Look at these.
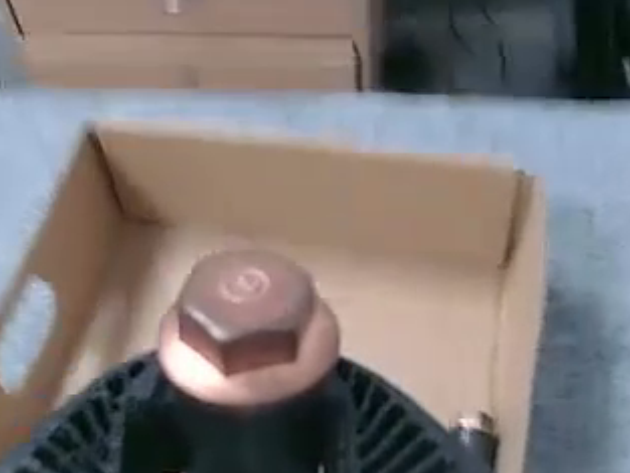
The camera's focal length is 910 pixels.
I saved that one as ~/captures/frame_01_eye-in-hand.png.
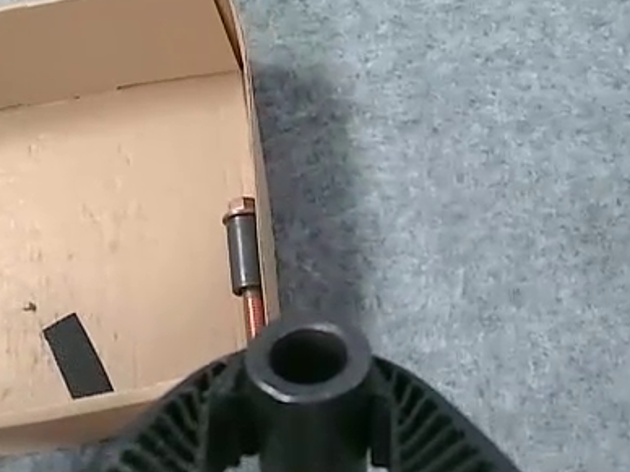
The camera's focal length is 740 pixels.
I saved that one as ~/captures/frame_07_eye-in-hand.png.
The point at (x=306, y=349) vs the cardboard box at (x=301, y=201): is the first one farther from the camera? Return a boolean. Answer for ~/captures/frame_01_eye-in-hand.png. false
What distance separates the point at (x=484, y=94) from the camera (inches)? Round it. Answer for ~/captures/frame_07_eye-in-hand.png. approximately 14 in
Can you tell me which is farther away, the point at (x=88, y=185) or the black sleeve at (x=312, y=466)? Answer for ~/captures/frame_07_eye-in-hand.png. the point at (x=88, y=185)
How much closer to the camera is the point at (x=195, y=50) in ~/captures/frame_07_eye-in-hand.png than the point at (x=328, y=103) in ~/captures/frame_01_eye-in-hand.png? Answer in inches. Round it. 4 in
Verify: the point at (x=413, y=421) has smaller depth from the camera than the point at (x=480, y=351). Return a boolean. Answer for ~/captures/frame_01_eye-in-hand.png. true
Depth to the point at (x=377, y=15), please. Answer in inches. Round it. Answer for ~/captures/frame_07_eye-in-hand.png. approximately 15 in
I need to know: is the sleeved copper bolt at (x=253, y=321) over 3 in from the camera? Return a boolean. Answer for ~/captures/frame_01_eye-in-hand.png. true
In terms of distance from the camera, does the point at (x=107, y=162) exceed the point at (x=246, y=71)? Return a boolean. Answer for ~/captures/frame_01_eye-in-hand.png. false
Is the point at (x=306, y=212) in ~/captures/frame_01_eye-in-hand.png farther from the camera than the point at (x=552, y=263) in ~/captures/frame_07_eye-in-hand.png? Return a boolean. true
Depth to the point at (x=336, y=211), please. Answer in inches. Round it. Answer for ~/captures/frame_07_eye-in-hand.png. approximately 14 in
